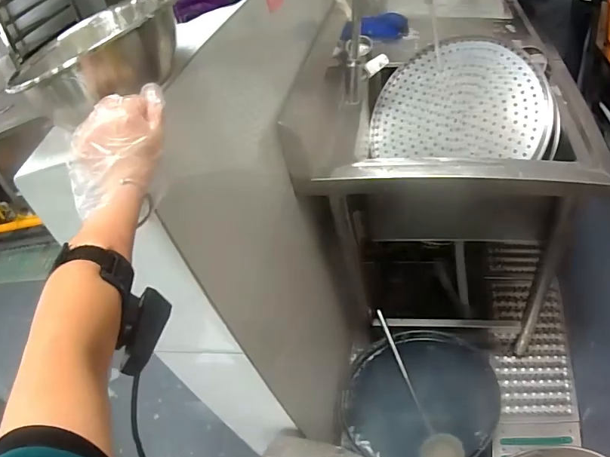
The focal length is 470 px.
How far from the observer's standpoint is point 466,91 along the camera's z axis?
1.130 metres

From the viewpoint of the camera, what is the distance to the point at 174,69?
55.0 cm

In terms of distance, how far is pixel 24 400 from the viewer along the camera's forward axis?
211 mm

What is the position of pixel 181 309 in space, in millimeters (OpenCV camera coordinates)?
(-289, 176, 1040)

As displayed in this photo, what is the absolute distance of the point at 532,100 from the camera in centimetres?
98.4

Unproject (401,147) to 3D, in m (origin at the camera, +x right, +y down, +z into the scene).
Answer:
(0.245, -0.216, 1.186)

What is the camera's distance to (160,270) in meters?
1.014

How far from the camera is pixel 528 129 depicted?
984mm

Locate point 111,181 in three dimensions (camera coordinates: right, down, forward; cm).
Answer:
(-18.1, -5.0, 40.8)

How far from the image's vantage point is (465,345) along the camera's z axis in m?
1.389

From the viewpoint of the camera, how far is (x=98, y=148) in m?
0.416

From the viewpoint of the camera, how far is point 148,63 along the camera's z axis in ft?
1.653
